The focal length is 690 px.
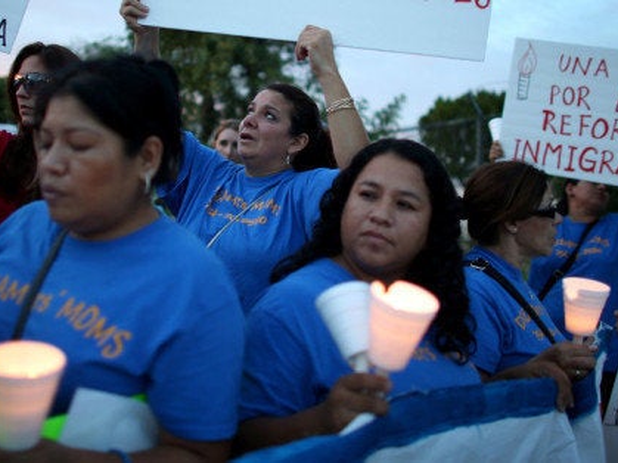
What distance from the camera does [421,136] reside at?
544 inches

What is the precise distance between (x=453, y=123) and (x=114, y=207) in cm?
1113

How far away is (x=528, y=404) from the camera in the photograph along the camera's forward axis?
2.22m

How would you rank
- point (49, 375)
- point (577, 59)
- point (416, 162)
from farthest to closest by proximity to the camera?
point (577, 59) > point (416, 162) > point (49, 375)

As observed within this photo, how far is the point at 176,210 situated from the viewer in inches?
145

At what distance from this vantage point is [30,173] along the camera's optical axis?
3.17m

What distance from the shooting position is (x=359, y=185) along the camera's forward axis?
2.23m

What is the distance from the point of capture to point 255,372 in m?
1.74

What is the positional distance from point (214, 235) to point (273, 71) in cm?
2189

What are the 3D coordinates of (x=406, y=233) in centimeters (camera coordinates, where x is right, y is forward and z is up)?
(30, 214, -1)

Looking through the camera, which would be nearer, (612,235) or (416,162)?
(416,162)

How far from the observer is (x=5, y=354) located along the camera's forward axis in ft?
3.66

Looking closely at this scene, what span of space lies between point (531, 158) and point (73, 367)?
376 centimetres

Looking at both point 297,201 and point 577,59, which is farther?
point 577,59

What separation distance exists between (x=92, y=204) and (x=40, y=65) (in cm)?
181

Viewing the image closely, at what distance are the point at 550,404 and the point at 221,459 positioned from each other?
1287 millimetres

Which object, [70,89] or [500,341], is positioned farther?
[500,341]

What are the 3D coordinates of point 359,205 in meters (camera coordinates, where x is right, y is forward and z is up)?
(0.15, 2.16, 0.08)

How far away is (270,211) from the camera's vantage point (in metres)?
3.06

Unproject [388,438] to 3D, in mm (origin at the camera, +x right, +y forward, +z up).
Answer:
(190, 1680, -496)

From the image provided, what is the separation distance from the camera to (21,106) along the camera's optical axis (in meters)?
3.10

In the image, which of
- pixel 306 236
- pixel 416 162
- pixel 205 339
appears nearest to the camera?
pixel 205 339

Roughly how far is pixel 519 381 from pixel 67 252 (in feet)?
4.64
